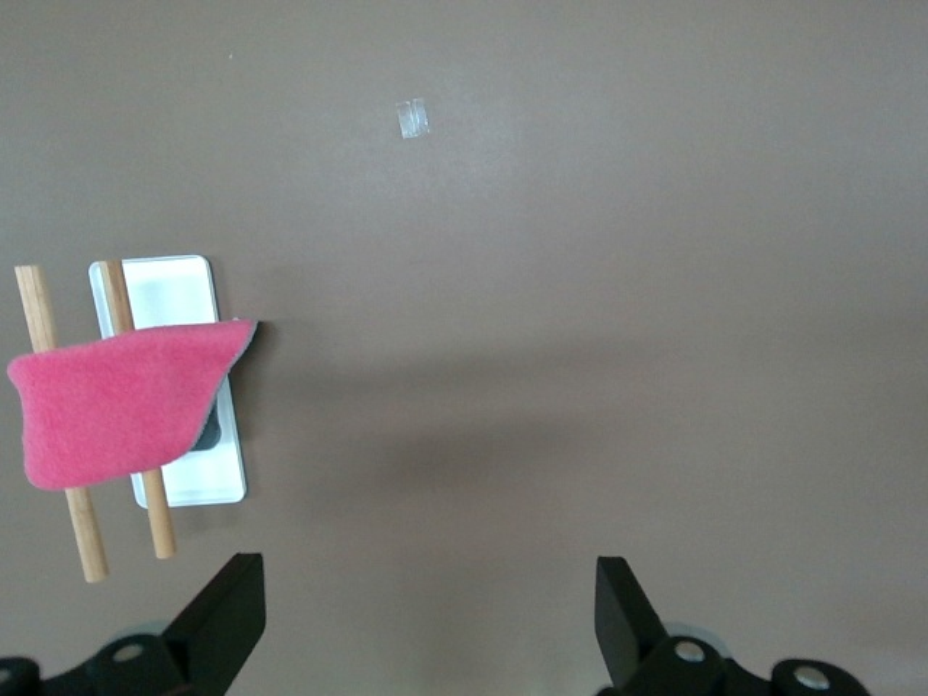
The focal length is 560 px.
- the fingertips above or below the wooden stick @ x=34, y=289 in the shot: below
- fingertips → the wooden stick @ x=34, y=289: 37.6 cm
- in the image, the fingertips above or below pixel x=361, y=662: above
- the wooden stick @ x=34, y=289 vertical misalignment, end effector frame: up 8.7 cm
